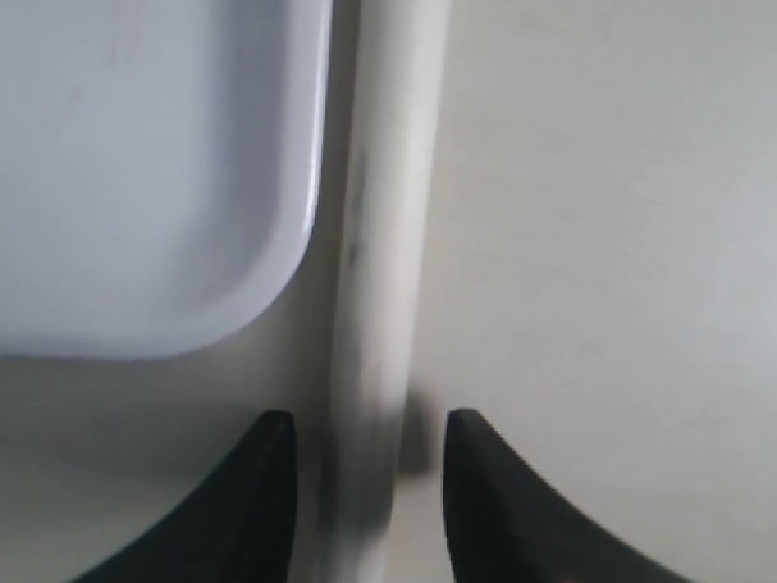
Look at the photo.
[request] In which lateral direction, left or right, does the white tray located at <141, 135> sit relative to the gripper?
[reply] left
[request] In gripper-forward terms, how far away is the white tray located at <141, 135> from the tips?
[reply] about 1.0 centimetres
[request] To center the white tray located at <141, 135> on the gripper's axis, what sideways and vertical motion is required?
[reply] left 4.0 centimetres, then up 5.9 centimetres
